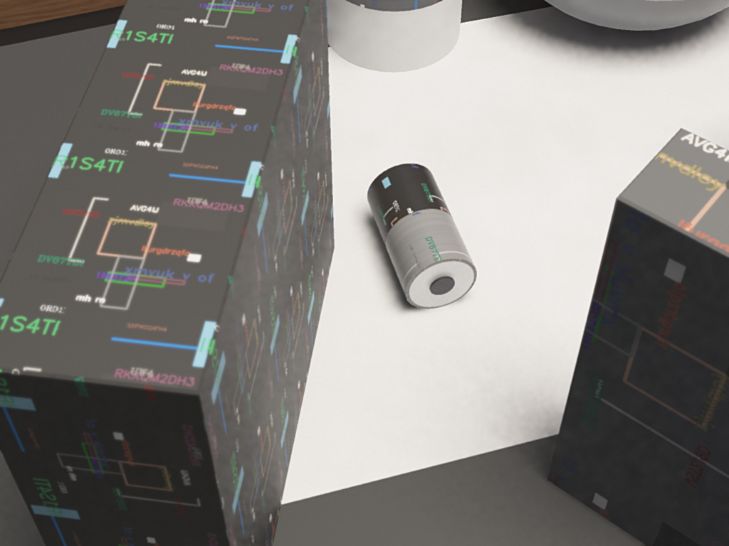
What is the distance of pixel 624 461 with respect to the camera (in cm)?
40.3

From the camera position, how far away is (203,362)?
0.931 feet

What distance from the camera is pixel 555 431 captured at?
0.462 m

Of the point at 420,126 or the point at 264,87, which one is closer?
the point at 264,87

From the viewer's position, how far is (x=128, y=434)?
0.298 meters

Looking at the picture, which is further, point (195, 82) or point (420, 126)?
point (420, 126)

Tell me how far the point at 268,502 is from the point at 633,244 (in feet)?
0.537

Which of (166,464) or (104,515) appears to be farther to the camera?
(104,515)

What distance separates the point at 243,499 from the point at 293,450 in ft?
0.333

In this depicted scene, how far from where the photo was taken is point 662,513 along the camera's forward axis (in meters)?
0.408

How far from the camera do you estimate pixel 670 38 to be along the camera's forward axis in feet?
2.059

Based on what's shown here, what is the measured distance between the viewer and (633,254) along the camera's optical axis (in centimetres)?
33.4

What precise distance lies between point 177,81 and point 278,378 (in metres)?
0.112

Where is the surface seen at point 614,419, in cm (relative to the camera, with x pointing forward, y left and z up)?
(39.2, -8.7, -5.1)

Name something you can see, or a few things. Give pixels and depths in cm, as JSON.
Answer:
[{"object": "battery", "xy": [421, 236], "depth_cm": 48.9}]

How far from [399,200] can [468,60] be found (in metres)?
0.145

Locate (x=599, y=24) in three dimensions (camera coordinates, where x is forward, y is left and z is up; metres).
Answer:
(0.610, -0.127, 0.135)

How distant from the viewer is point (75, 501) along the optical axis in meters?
0.332
